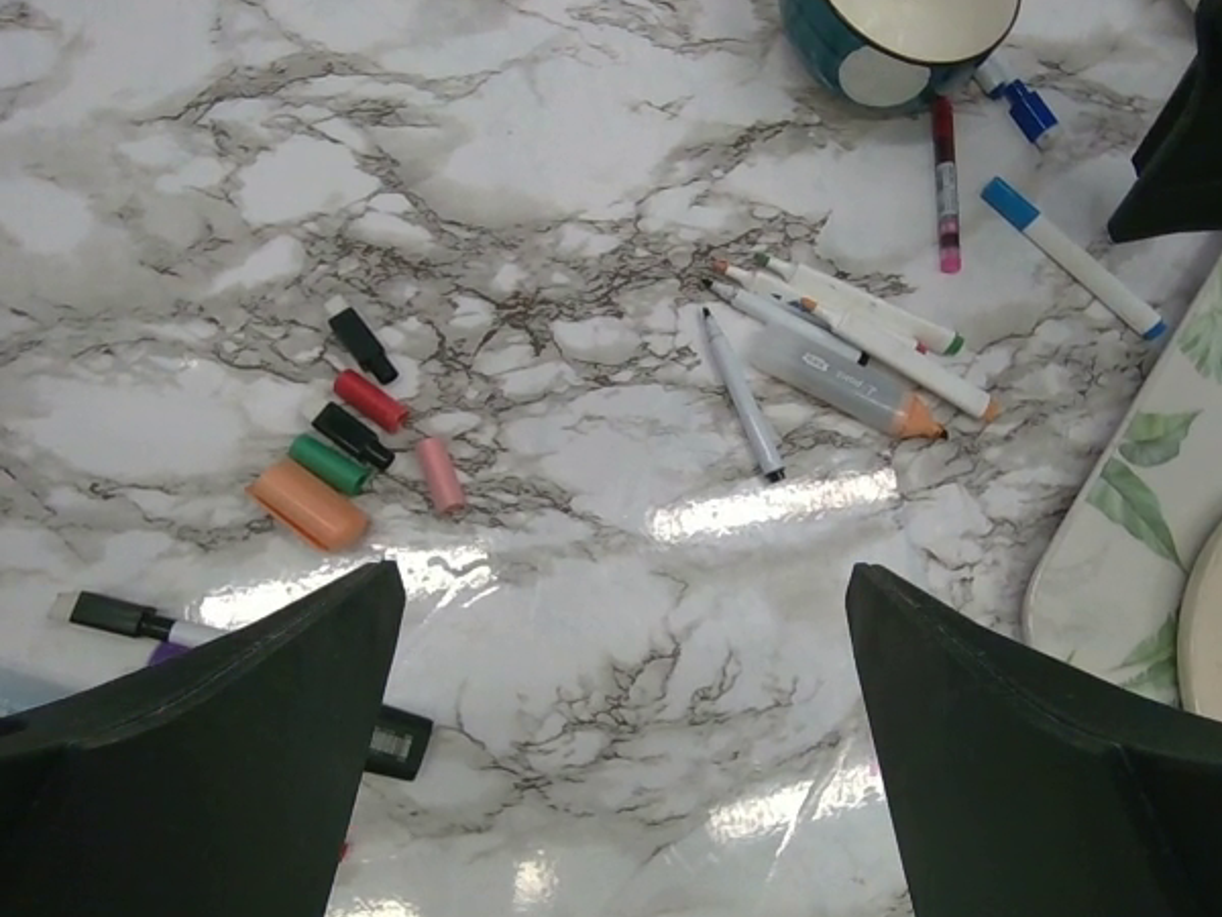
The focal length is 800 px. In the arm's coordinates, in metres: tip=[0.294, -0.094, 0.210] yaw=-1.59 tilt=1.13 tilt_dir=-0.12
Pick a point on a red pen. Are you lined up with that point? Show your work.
Red pen: pixel (943, 119)
Spot straight below the gripper: (544, 633)
Offset right in the image: about 0.202 m
Offset up in the image: about 0.269 m
Image right, in the arm's axes = (cos(yaw), sin(yaw)) = (cos(-1.59), sin(-1.59)) = (-0.019, -1.000)
Image up, in the arm's axes = (-sin(yaw), cos(yaw)) = (1.000, -0.019)
Move = offset right * image right + offset up * image up = 0.202 * (-0.019, -1.000) + 0.269 * (1.000, -0.019) = (0.265, -0.207) m
Goal = tip + move = (0.294, -0.094) + (0.265, -0.207) = (0.559, -0.301) m
Length of the move = sqrt(0.265^2 + (-0.207)^2) = 0.336 m
Lined up (within 0.02 m)? 0.336 >= 0.02, so no
